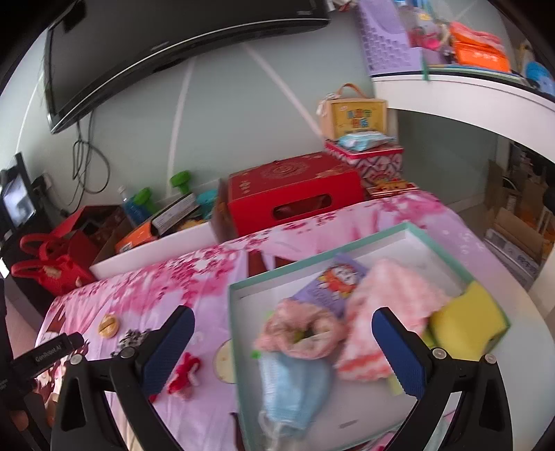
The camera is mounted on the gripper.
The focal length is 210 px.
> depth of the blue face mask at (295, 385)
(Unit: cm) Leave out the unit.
14.8
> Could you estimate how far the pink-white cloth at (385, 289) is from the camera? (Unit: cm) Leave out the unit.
17.1
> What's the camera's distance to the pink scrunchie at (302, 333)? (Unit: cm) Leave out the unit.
19.0
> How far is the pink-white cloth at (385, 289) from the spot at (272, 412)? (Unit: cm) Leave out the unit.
14.3
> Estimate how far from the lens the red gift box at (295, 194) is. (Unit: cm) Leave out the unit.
48.9
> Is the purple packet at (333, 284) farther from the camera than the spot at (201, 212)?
no
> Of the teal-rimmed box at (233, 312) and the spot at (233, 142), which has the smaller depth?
teal-rimmed box at (233, 312)
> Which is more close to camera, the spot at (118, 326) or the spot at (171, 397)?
spot at (171, 397)
